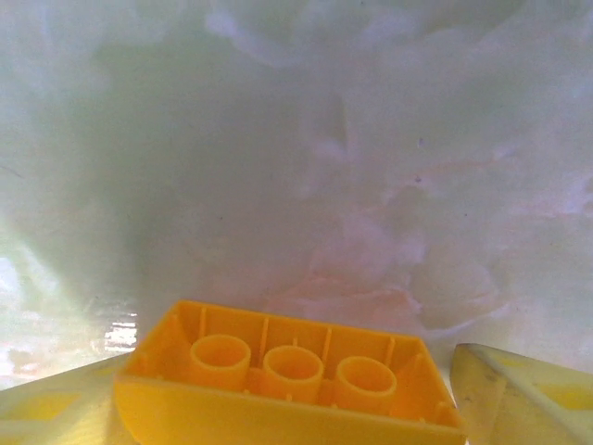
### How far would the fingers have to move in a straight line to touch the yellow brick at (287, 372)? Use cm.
around 1.8 centimetres

